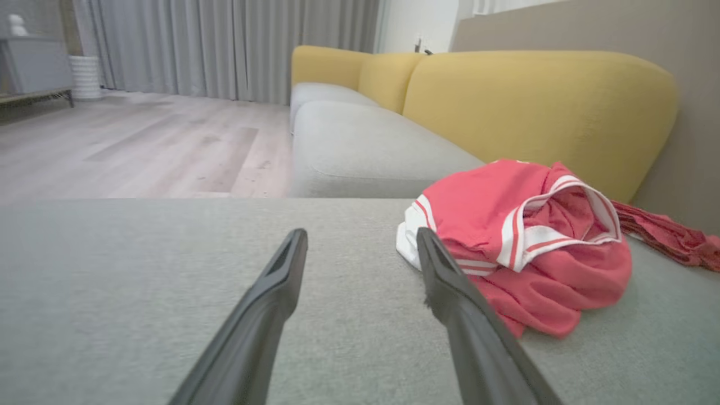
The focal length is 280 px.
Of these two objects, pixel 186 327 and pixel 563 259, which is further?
pixel 563 259

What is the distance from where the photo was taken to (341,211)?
35.9 cm

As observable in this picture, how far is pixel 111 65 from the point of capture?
2.806m

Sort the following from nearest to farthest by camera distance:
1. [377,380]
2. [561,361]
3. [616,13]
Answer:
[377,380] → [561,361] → [616,13]

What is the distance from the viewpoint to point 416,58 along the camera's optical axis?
1.549 metres

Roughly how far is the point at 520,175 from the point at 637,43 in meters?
0.928

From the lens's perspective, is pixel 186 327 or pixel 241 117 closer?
pixel 186 327

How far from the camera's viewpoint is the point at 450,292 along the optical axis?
0.254 feet

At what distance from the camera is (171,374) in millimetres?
152

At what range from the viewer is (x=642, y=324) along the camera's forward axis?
23.4 cm

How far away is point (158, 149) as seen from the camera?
4.912 feet

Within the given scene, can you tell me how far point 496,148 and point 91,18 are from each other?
4007 mm

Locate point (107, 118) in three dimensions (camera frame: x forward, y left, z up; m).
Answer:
(1.900, 1.817, 0.691)

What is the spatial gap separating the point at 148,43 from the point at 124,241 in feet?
12.310

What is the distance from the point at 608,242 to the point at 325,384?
28.3cm

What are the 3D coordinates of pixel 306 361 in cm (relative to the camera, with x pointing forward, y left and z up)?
(16.9, 3.3, -9.1)

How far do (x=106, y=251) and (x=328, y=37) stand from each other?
3623 millimetres

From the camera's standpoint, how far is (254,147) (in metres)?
1.743

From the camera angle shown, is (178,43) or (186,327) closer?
(186,327)

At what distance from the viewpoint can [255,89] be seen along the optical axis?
3.254 meters

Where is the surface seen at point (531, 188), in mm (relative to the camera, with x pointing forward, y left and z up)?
(262, -165, 26)

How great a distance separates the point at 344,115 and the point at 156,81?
3135 millimetres

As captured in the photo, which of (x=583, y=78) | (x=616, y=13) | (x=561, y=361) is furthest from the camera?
(x=616, y=13)
